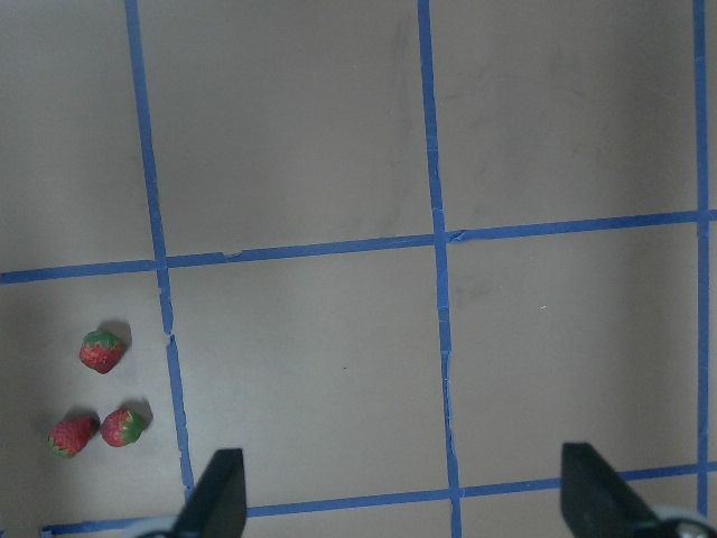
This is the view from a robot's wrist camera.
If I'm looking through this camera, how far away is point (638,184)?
17.9 in

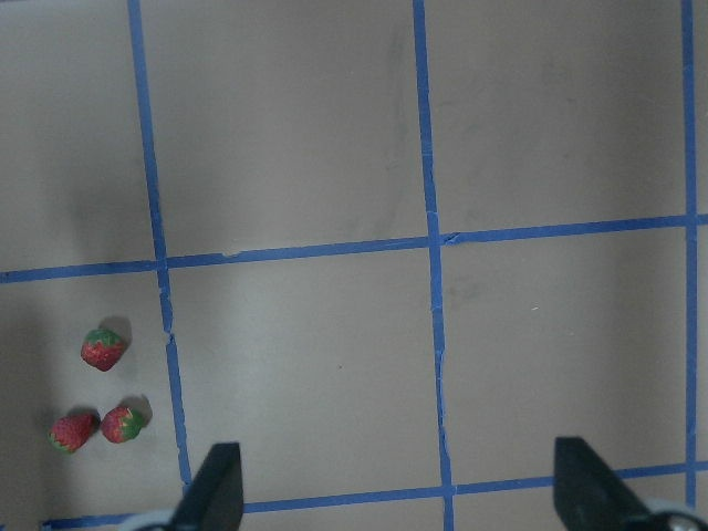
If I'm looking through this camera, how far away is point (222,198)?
17.8 in

